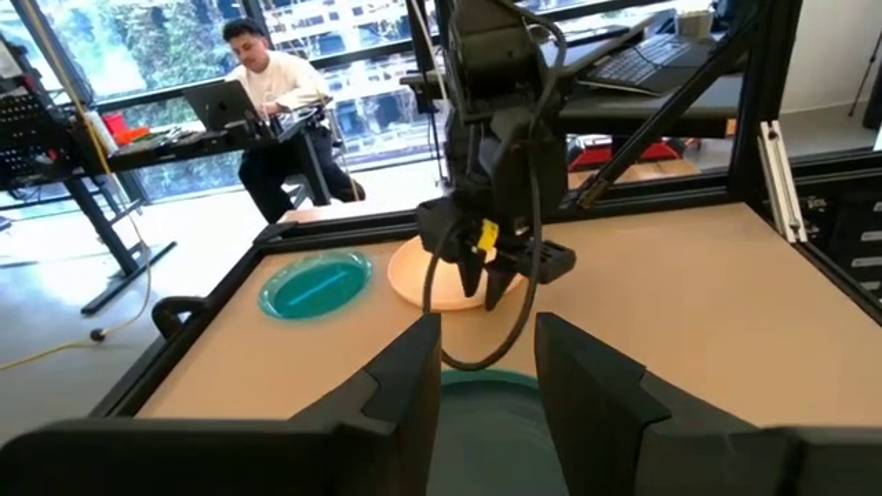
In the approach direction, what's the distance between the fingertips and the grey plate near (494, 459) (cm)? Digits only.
15.7

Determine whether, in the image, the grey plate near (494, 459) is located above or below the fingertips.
below

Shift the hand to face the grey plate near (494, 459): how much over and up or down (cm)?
right by 2.5, down by 19.7

